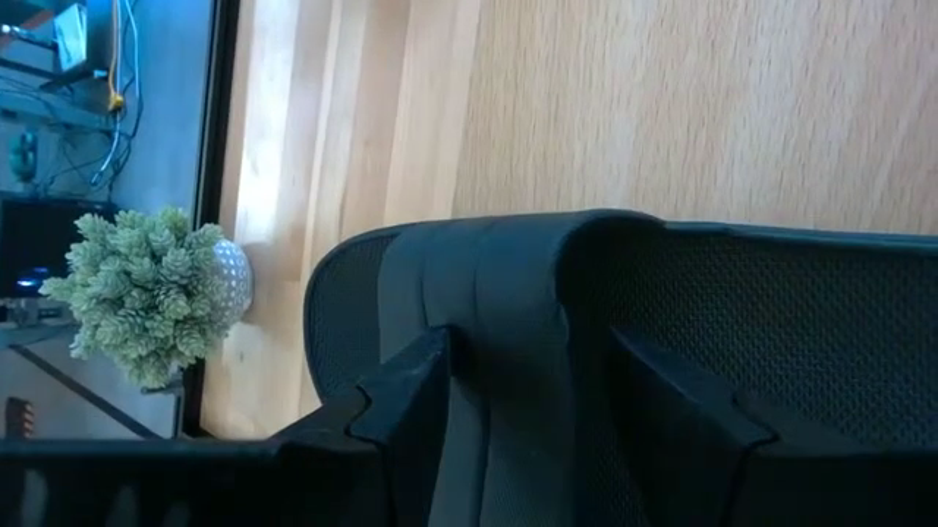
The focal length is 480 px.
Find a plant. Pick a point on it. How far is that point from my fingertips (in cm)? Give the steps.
Where the fingertips would meet: pixel (517, 351), depth: about 11.0 cm
Plant: pixel (141, 290), depth: about 38.2 cm
Ahead = object depth - fingertip depth = 38.2 - 11.0 = 27.2 cm
Right of the fingertips: about -28.0 cm
Down from the fingertips: about -0.1 cm
Distance = sqrt(ahead^2 + right^2 + down^2) = sqrt(27.2^2 + (-28.0)^2 + (-0.1)^2) = 39.0 cm
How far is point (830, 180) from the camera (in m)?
0.23
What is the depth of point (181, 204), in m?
2.25
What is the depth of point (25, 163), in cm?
260.7
